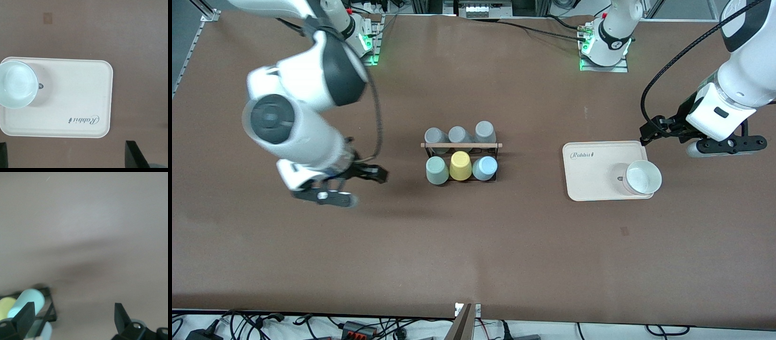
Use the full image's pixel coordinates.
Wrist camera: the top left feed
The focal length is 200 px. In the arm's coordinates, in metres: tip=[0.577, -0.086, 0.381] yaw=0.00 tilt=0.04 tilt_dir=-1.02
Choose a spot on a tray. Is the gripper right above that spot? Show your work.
Tray: pixel (68, 98)
Going straight down, the gripper lands at: (72, 74)
Offset right in the image ≈ -0.014 m
Offset up in the image ≈ -0.067 m
Image right, in the arm's axes = (cos(yaw), sin(yaw)) = (cos(0.00), sin(0.00)) = (1.000, 0.000)
Image up, in the arm's axes = (-sin(yaw), cos(yaw)) = (0.000, 1.000)
Move = offset right × image right + offset up × image up = -0.014 × (1.000, 0.000) + (-0.067) × (0.000, 1.000) = (-0.014, -0.067) m
Goal = tip + move = (0.577, -0.086) + (-0.014, -0.067) = (0.563, -0.153) m
Length of the move = √((-0.014)² + (-0.067)²) = 0.068 m
Lined up (within 0.02 m)? 0.068 ≥ 0.02, so no
